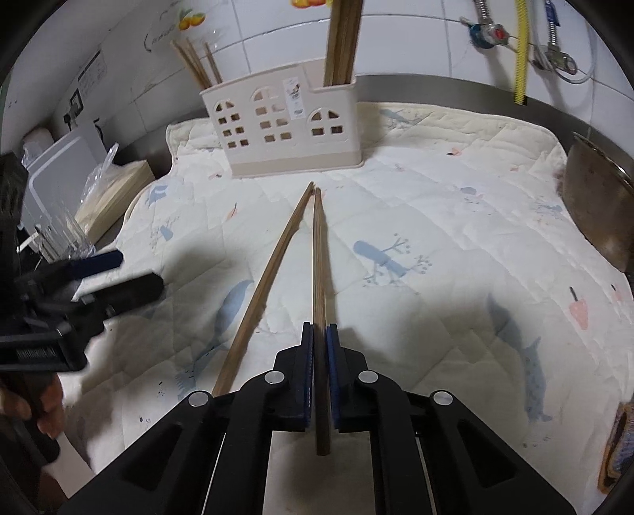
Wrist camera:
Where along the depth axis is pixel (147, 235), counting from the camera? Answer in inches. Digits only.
11
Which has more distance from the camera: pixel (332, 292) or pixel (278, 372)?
pixel (332, 292)
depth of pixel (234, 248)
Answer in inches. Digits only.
8
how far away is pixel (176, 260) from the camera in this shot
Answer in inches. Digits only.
9
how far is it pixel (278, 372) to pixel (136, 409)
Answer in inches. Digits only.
5
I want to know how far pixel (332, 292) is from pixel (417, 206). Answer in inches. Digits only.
5
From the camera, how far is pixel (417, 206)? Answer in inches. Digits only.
8
